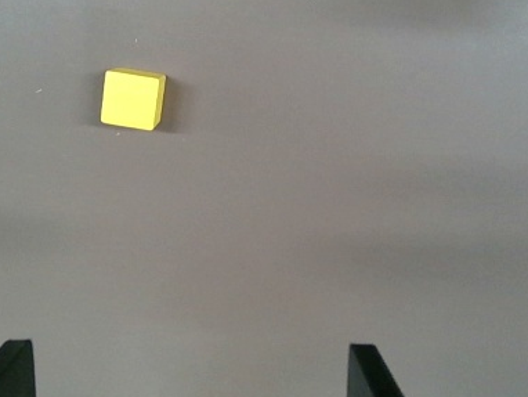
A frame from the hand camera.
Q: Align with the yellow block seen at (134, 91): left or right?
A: Left.
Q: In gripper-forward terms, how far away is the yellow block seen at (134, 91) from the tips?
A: 34.0 cm.
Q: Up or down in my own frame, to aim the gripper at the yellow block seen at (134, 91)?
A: Up.
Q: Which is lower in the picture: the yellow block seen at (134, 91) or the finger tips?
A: The finger tips.
